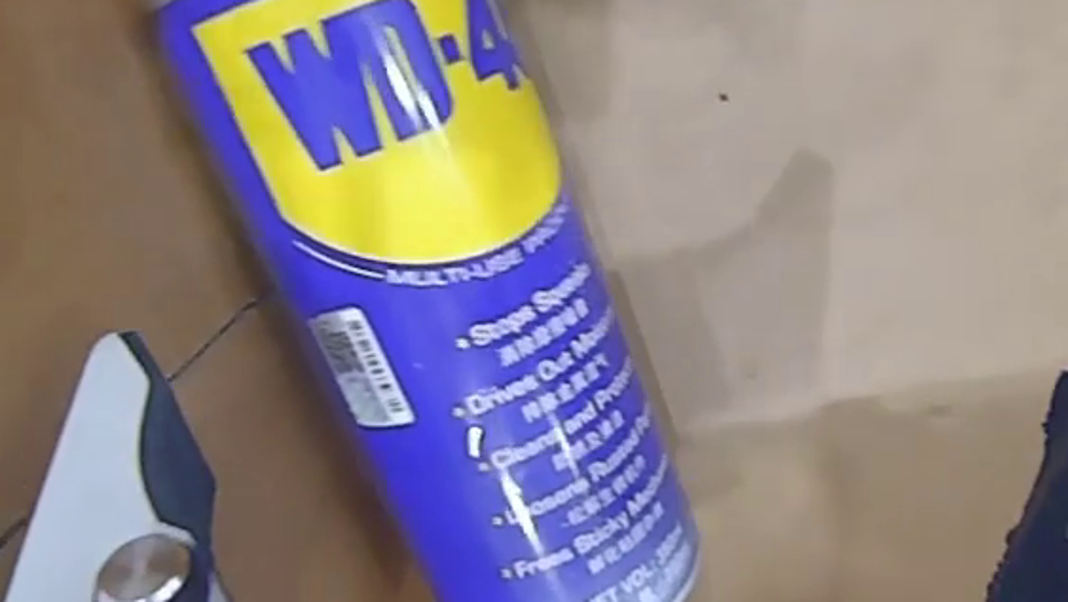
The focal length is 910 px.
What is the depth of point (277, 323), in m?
0.202
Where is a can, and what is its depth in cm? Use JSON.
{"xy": [334, 38], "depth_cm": 14.9}
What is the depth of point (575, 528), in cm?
18.6
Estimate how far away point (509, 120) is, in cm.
16.9
